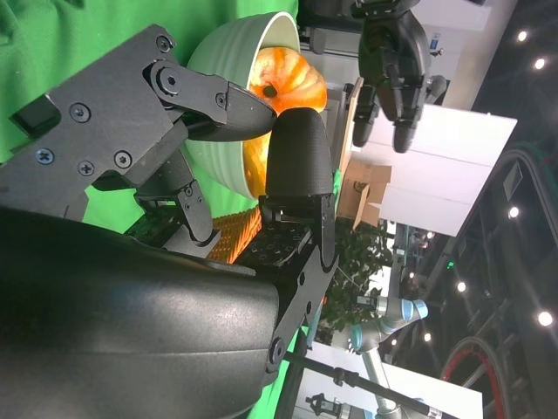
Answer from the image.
**Question:** Which of these is closer to the viewer: the bowl located at (222, 52) or the spot at pixel (419, 256)? Tell me briefly.
**Answer:** It's the bowl located at (222, 52).

**Question:** I want the one farther from the camera, the spot at pixel (20, 29) or the spot at pixel (463, 98). Tell me briefly.
**Answer:** My answer is the spot at pixel (463, 98).

**Question:** Compute the norm of the vector from the bowl located at (222, 52) to the spot at pixel (313, 400). Roughly is fine. Tell me briefly.
**Answer:** 1.4 m

**Question:** What's the range from the camera to the spot at pixel (544, 369)? Roughly is fine. Tell me briefly.
**Answer:** I'd say 3.1 m.

**Question:** Am I right that the spot at pixel (313, 400) is closer to the camera than the spot at pixel (451, 62), or not? Yes or no?
**Answer:** yes

**Question:** How far from the camera would you say the spot at pixel (368, 290) is? Roughly is fine. Tell me briefly.
**Answer:** 4.7 m.

